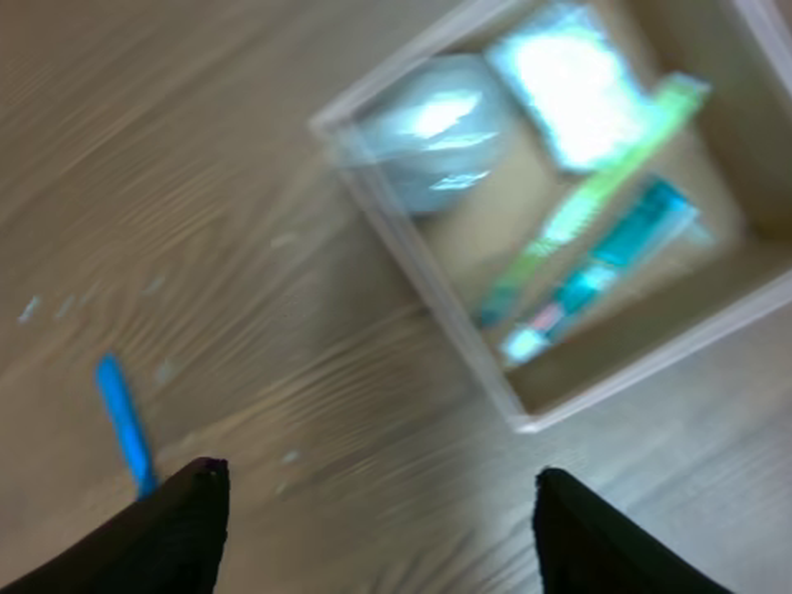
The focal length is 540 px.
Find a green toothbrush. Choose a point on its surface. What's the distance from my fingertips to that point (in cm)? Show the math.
Where the fingertips would meet: at (373, 488), depth ≈ 9.5 cm
Green toothbrush: at (682, 91), depth ≈ 30.6 cm
Forward = object depth − fingertip depth = 30.6 − 9.5 = 21.1 cm
Right of the fingertips ≈ 17.6 cm
Down from the fingertips ≈ -15.3 cm
Total distance = √(forward² + right² + down²) = √(21.1² + 17.6² + (-15.3)²) = 31.4 cm
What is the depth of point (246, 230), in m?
0.378
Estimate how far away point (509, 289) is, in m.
0.361
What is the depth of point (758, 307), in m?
0.249
